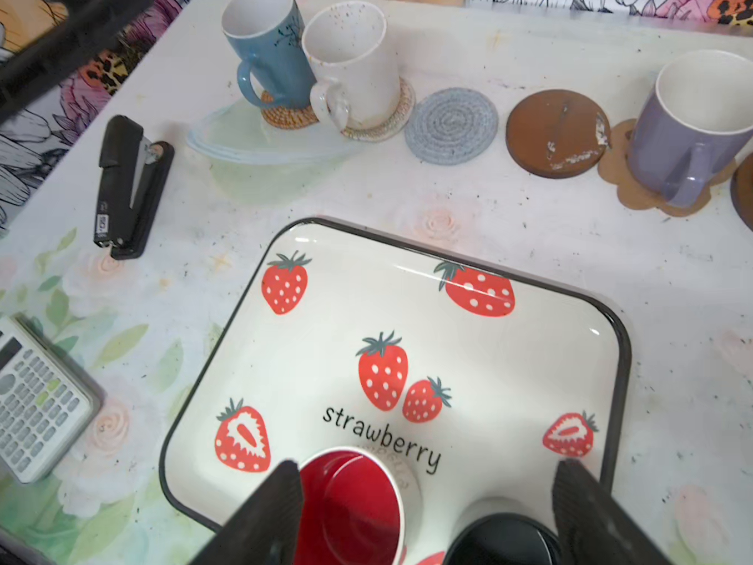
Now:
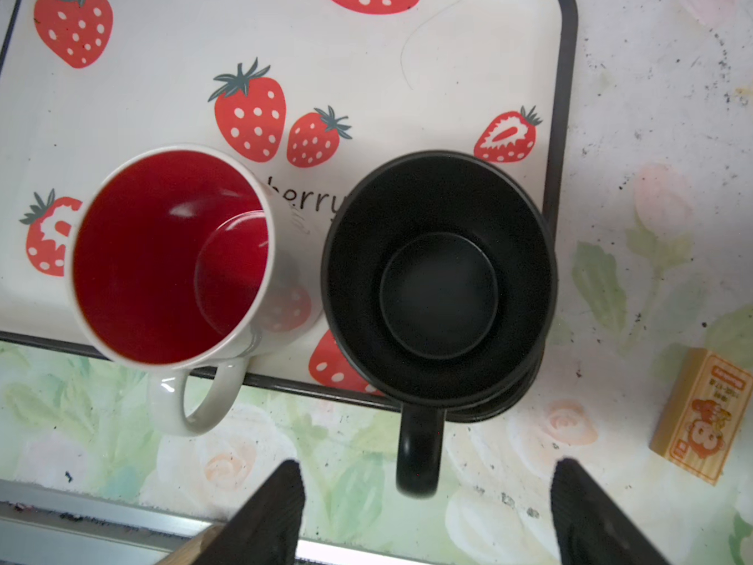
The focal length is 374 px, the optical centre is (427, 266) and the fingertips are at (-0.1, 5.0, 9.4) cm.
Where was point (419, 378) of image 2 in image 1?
out of view
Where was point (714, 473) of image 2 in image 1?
out of view
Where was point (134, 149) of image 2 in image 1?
[299, 380]
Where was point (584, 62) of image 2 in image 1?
[635, 382]
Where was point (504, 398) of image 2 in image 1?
out of view
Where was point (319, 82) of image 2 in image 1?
[434, 357]
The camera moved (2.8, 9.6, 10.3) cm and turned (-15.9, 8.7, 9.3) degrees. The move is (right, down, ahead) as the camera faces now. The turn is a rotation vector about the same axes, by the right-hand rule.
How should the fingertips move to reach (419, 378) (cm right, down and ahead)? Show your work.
Match in image 1: out of view, so can't triangulate
Depth by eye: about 17.6 cm
Right of the camera: about -0.4 cm
Down from the camera: about 4.9 cm
From the fingertips = (right, down, depth) - fingertips = (-0.4, 4.9, 17.6) - (-0.1, 5.0, 9.4) = (-0.3, -0.1, 8.2) cm
If I closed now, would that point be between the fingertips? no
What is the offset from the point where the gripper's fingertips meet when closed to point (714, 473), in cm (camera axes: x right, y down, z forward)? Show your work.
Match in image 1: out of view, so can't triangulate
Depth by eye: about 19.4 cm
Right of the camera: about 15.0 cm
Down from the camera: about 10.0 cm
From the fingertips = (right, down, depth) - fingertips = (15.0, 10.0, 19.4) - (-0.1, 5.0, 9.4) = (15.1, 5.0, 10.0) cm
If I closed now, would that point be between the fingertips? no
